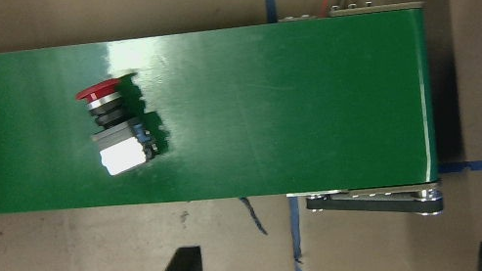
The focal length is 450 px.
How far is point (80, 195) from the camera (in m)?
0.414
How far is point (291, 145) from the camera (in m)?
0.396
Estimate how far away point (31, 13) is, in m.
0.475
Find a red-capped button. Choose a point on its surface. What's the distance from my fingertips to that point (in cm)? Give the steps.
Where the fingertips would meet: at (337, 256), depth ≈ 16.0 cm
Red-capped button: at (105, 88), depth ≈ 39.4 cm
Ahead = object depth - fingertip depth = 39.4 - 16.0 = 23.4 cm
Right of the fingertips ≈ -18.4 cm
Down from the fingertips ≈ -6.1 cm
Distance = √(ahead² + right² + down²) = √(23.4² + (-18.4)² + (-6.1)²) = 30.4 cm
